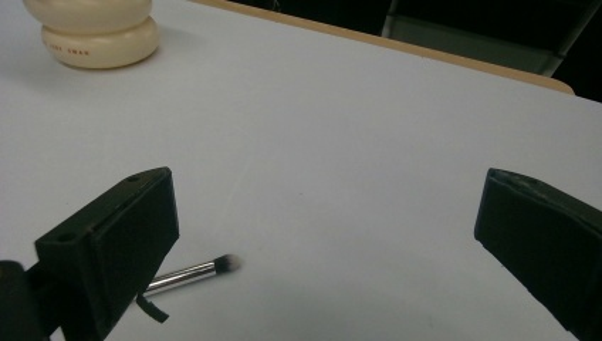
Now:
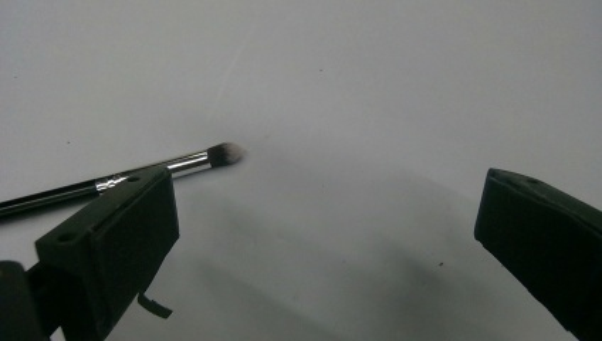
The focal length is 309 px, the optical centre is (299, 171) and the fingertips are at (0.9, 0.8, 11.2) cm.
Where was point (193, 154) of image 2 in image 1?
[203, 263]
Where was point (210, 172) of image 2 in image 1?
[215, 278]
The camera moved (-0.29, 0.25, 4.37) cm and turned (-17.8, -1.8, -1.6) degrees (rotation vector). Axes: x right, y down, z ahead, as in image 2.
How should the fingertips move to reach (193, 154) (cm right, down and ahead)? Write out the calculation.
Same point in image 1: (203, 263)
Lens distortion: small
Without the rotation = (203, 263) rotated by (17.8, 1.8, 1.6) degrees = (216, 162)
Disparity in x = 216 - 193 = 23 px
Pixels from centre = 216 - 299 = -83 px
Depth = (focal length × move right - pixels from centre × move ahead) / disparity = (309 × (-0.29) - (-83) × 4.37) / 23 = (-89.61 - (-362.71)) / 23 = 273.1 / 23 = 11.9 cm
Right of the camera = (x - centre x) × depth / focal length = (193 - 299) × 11.9 / 309 = -4.1 cm
Down from the camera = (y - centre y) × depth / focal length = (154 - 171) × 11.9 / 309 = -0.7 cm
Offset = (right, down, depth) - fingertips = (-4.1, -0.7, 11.9) - (0.9, 0.8, 11.2) = (-5.0, -1.5, 0.7) cm
Between the fingers? maybe
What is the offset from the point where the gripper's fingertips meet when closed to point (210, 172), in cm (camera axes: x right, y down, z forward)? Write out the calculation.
Same point in image 1: (215, 278)
Lens distortion: small
Without the rotation = (215, 278) rotated by (17.8, 1.8, 1.6) degrees = (228, 176)
Disparity in x = 228 - 210 = 18 px
Pixels from centre = 228 - 299 = -71 px
Depth = (focal length × move right - pixels from centre × move ahead) / disparity = (309 × (-0.29) - (-71) × 4.37) / 18 = (-89.61 - (-310.27)) / 18 = 220.66 / 18 = 12.3 cm
Right of the camera = (x - centre x) × depth / focal length = (210 - 299) × 12.3 / 309 = -3.5 cm
Down from the camera = (y - centre y) × depth / focal length = (172 - 171) × 12.3 / 309 = 0.0 cm
Offset = (right, down, depth) - fingertips = (-3.5, 0.0, 12.3) - (0.9, 0.8, 11.2) = (-4.4, -0.8, 1.1) cm
Between the fingers? maybe
